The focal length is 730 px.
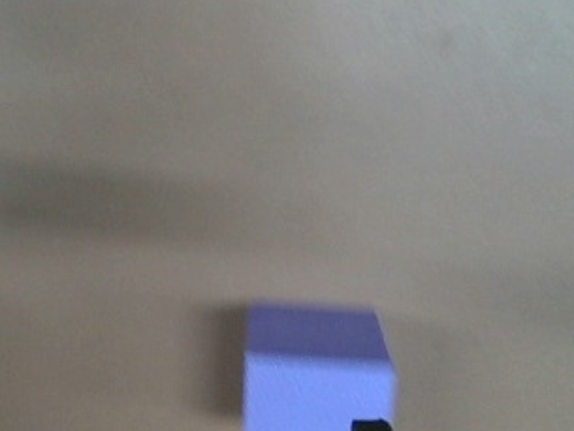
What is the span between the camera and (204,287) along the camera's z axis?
1.192ft

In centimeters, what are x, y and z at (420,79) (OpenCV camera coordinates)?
(5.9, -6.1, 33.4)

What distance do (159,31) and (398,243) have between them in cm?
15.0

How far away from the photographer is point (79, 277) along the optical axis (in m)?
0.361

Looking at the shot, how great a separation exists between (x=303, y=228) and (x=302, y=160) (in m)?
0.033

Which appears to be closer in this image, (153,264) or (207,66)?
(207,66)

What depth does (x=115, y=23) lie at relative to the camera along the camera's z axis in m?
0.323

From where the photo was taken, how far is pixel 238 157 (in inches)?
13.52

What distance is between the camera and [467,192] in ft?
1.150

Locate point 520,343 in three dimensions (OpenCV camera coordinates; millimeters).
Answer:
(111, 61, 375)

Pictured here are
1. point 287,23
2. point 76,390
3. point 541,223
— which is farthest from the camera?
point 76,390

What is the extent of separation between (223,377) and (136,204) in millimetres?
101

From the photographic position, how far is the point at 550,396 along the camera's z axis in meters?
0.384

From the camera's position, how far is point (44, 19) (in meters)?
0.322

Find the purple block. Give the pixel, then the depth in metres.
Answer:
(315,399), 0.309 metres

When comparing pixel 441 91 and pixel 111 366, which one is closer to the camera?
pixel 441 91

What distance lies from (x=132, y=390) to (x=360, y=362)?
13.3 cm

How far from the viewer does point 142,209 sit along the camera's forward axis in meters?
0.351
